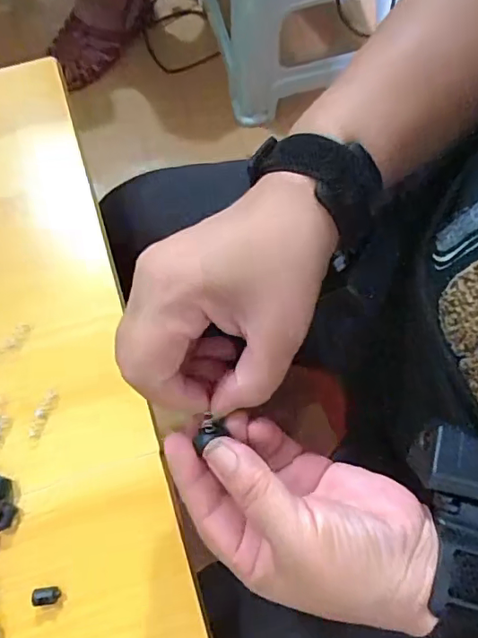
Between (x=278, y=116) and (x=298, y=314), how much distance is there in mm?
772

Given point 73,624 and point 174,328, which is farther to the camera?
point 73,624

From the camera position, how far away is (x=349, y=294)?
0.275m

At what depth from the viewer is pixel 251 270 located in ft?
0.710

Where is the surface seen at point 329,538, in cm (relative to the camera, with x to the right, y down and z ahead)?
(4.0, 9.5, 21.7)

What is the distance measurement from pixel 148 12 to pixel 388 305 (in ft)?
2.997

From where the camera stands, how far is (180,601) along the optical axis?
1.018 ft

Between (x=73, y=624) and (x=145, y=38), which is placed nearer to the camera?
(x=73, y=624)

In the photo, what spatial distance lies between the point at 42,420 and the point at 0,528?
2.60 inches

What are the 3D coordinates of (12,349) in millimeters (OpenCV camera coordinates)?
(-144, 22, 354)

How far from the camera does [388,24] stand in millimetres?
278

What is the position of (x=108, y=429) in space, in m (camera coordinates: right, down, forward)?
(-0.080, 0.071, 0.337)

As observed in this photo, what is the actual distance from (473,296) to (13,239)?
29.9cm

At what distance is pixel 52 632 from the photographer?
312mm

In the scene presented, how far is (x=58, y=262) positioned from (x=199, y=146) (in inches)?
25.74

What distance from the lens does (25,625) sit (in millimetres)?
315

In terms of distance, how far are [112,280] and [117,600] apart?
198mm

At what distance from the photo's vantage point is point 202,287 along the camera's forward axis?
0.210m

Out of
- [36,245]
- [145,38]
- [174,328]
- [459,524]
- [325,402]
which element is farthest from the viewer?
[145,38]

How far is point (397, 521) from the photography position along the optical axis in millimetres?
230

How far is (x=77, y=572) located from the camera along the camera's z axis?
319 mm

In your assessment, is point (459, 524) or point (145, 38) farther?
point (145, 38)

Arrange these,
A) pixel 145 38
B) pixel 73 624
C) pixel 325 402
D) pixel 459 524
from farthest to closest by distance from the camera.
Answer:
pixel 145 38, pixel 73 624, pixel 325 402, pixel 459 524
